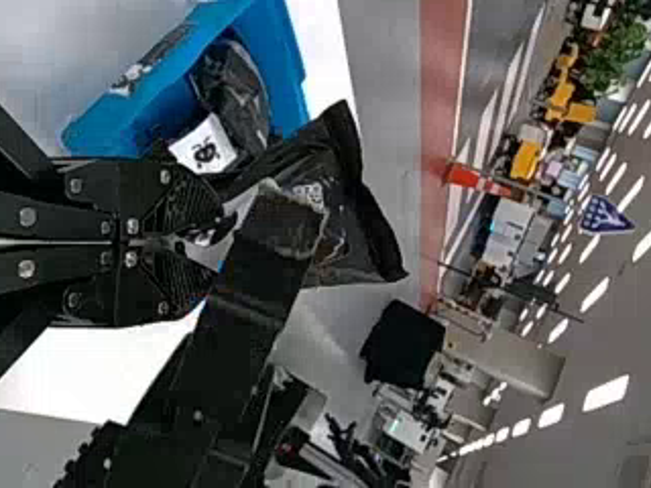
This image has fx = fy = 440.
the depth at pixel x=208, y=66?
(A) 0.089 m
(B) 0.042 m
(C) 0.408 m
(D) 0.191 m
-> C
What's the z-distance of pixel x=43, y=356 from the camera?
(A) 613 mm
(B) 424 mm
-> B
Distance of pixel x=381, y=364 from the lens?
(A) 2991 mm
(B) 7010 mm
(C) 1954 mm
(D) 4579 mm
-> D
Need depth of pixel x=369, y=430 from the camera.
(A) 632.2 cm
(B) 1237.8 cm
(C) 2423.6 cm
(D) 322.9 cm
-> A
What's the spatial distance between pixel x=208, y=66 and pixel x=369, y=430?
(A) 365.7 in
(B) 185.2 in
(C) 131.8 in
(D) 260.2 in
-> D
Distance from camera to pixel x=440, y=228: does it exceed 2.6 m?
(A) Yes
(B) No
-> A
